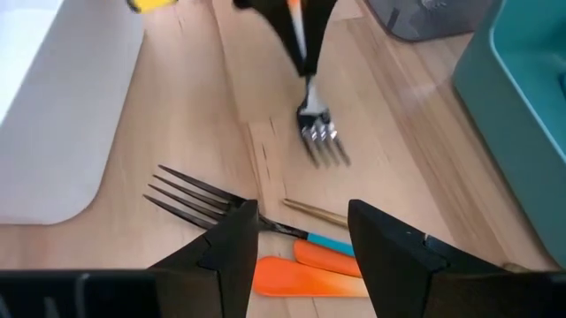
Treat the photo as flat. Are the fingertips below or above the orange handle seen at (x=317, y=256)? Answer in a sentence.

The fingertips appear above the orange handle seen at (x=317, y=256) in the photo.

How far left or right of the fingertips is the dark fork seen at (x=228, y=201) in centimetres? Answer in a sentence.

To line the gripper up with the dark fork seen at (x=228, y=201), it needs to move 4.3 cm to the left.

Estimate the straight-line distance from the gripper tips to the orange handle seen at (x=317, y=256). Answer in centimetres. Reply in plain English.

Distance from the fingertips to the orange handle seen at (x=317, y=256): 6.7 cm.

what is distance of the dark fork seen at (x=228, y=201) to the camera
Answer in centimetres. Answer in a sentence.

The dark fork seen at (x=228, y=201) has a depth from the camera of 17.7 cm.

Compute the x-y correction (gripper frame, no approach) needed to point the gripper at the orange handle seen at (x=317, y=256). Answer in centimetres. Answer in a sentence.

It's 1.0 cm to the right and 5.4 cm down in the gripper's frame.

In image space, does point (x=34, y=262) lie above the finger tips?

No.

